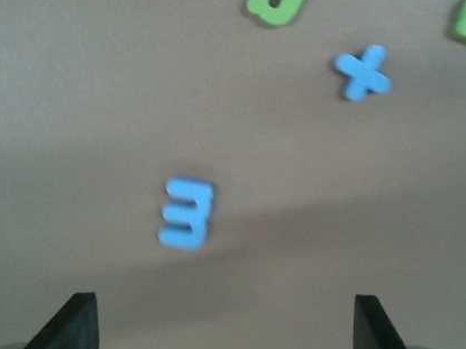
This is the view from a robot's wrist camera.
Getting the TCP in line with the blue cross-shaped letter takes 6.6 centimeters right and 9.9 centimeters up.
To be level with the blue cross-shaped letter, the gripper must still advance 6.6 centimeters.
